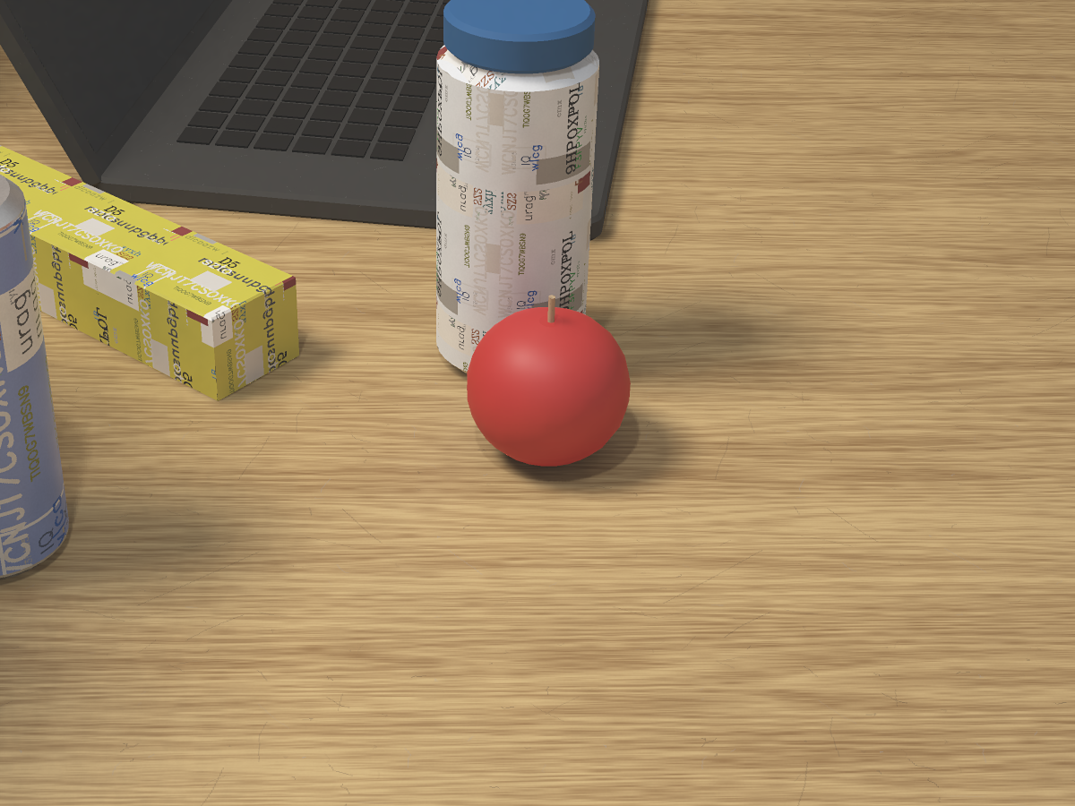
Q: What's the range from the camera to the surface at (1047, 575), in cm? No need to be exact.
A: Maybe 63 cm.
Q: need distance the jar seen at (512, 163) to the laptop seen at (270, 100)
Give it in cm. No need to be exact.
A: Looks like 29 cm.
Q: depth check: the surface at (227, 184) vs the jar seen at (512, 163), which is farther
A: Looks like the surface at (227, 184).
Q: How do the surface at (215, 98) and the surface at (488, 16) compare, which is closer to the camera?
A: Pretty sure it's the surface at (488, 16).
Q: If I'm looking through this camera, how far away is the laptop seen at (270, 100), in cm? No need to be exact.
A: Somewhere near 92 cm.
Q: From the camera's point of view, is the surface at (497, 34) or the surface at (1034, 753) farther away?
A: It would be the surface at (497, 34).
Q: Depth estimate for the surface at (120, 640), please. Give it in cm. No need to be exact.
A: That's 59 cm.
